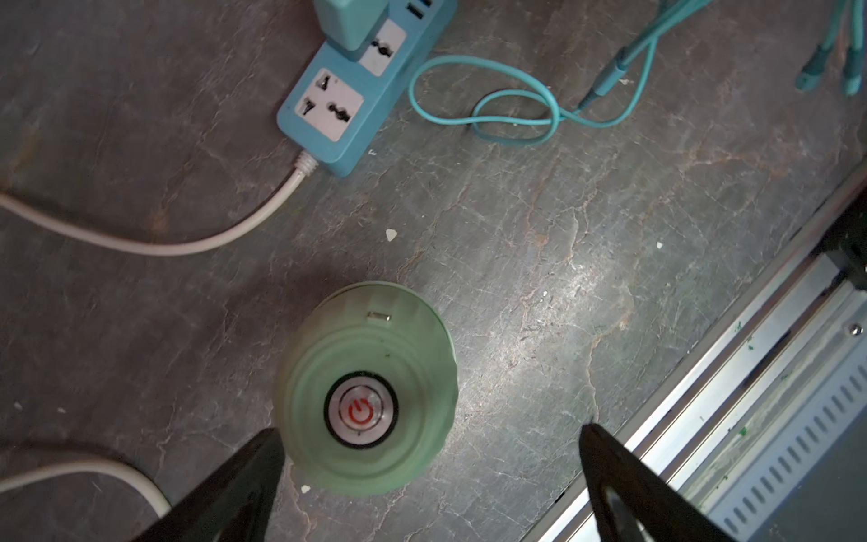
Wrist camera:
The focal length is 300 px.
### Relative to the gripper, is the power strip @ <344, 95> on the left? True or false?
True

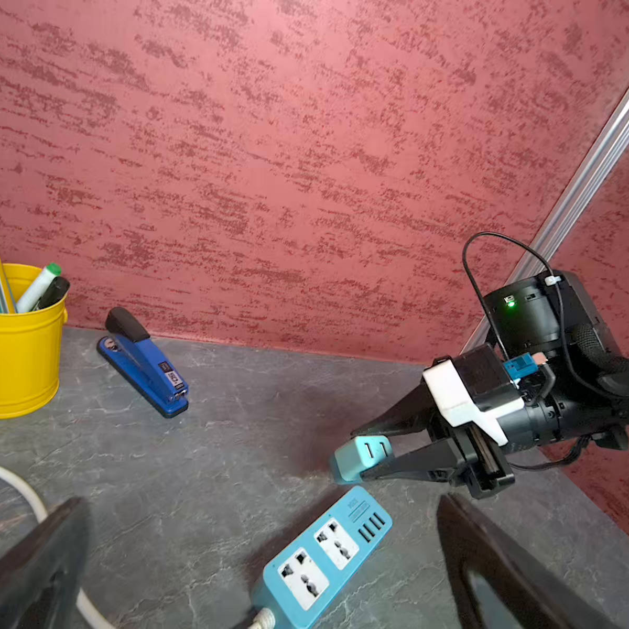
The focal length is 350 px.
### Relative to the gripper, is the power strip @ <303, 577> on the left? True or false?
False

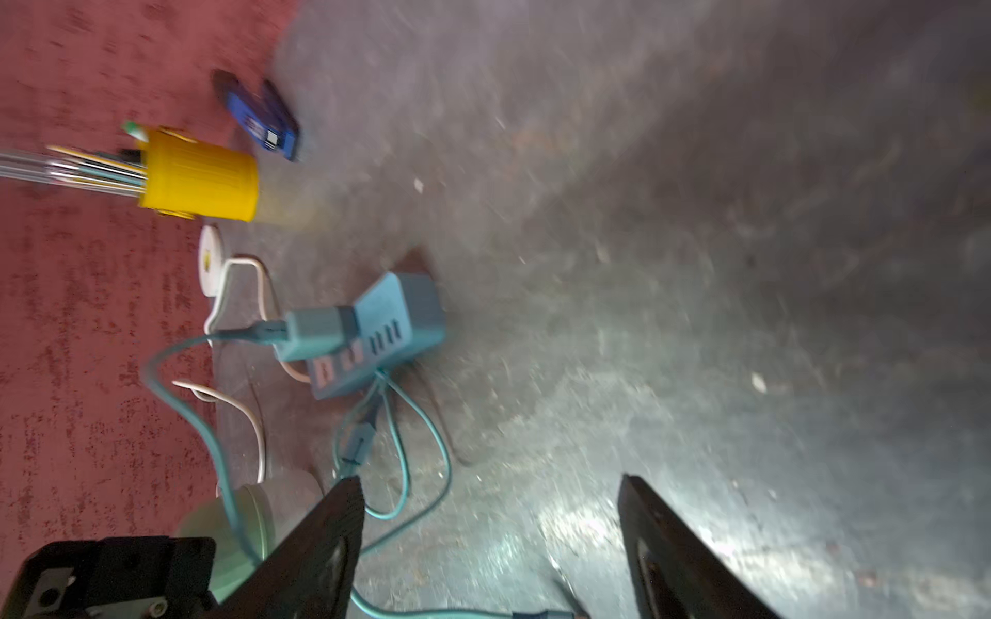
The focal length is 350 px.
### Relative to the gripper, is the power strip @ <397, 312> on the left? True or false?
True

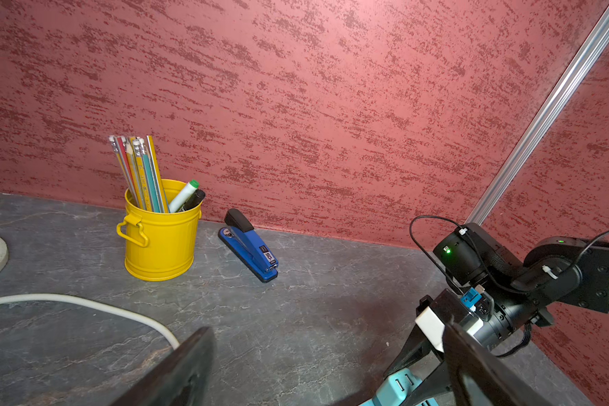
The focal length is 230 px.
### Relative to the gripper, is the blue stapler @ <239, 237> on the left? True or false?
True

